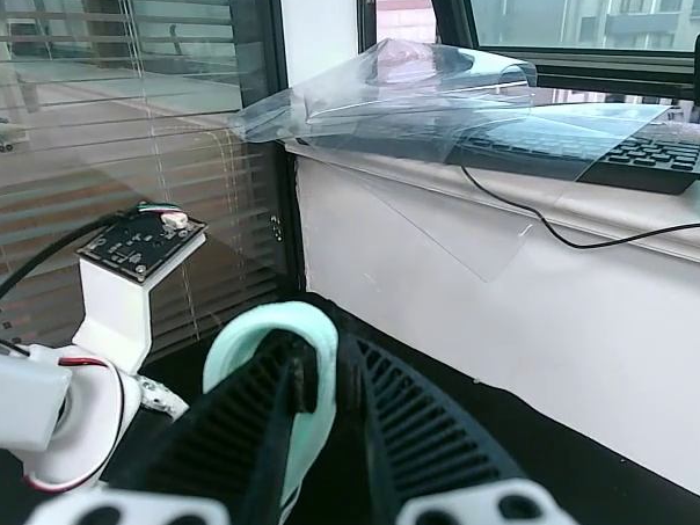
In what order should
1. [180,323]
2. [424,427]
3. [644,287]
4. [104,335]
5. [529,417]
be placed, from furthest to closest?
[180,323] → [529,417] → [644,287] → [104,335] → [424,427]

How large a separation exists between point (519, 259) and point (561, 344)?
0.319 ft

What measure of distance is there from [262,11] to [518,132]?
367 mm

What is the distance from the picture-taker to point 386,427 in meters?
0.099

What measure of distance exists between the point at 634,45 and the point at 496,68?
0.958 feet

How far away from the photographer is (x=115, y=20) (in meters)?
0.581

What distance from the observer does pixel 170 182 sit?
679 millimetres

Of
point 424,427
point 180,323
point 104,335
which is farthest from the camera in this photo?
point 180,323

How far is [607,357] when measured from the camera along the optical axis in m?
0.488

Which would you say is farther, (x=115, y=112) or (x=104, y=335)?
(x=115, y=112)

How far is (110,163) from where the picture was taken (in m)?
0.623

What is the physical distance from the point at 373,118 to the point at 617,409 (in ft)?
1.282

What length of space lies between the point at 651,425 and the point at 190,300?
0.583 metres

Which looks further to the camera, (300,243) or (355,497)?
(300,243)

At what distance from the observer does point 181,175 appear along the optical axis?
685 mm

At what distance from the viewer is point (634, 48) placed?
0.726 m

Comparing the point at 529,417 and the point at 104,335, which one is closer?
the point at 104,335

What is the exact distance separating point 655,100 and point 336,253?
475 millimetres

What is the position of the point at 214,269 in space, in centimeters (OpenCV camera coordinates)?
(-19.5, 1.0, 76.1)

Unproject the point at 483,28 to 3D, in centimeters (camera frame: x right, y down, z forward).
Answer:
(22.0, -38.4, 85.7)

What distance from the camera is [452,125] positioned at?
0.535 metres

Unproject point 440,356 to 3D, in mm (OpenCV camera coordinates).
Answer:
(118, 122, 676)

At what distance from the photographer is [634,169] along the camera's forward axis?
420 mm
